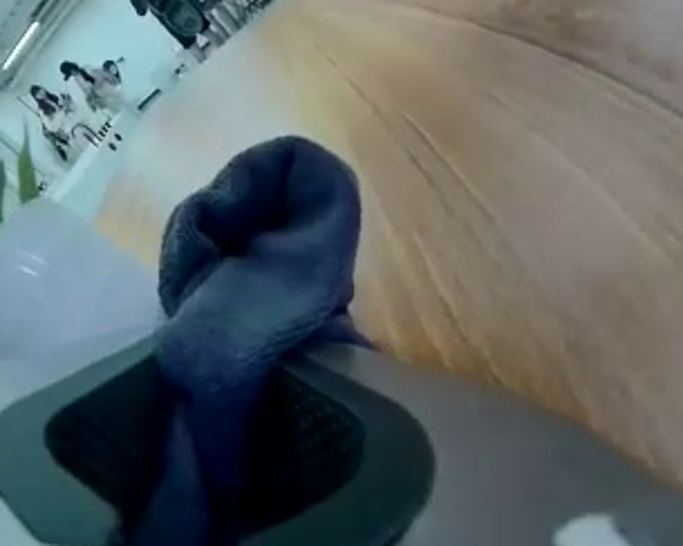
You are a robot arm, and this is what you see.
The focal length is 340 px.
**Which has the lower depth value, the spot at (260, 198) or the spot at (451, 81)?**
The spot at (260, 198).

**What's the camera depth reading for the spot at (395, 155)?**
Roughly 18.8 cm.

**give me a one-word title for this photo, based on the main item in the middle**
cloth

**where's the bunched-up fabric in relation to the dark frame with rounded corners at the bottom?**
sticking up out of its opening

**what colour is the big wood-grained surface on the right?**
it's a light brown, tan sort of colour.

